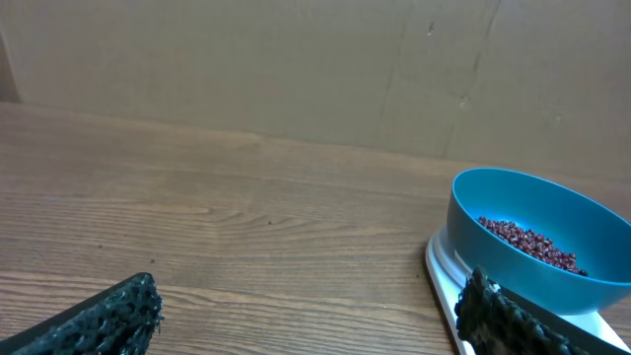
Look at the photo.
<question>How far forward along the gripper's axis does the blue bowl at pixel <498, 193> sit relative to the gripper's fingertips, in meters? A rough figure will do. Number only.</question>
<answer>0.25</answer>
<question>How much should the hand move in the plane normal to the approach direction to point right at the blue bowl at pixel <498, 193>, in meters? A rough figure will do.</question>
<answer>right 0.21, then down 0.11</answer>
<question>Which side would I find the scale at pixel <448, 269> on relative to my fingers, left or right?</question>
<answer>right</answer>
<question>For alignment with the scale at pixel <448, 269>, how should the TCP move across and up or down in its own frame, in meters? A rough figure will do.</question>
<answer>right 0.13, then down 0.15</answer>
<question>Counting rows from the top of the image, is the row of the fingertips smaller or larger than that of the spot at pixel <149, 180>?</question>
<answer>larger</answer>
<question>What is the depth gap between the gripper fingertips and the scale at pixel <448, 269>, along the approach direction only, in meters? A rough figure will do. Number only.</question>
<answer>0.17</answer>
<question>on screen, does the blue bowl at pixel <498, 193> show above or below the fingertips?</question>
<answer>above</answer>
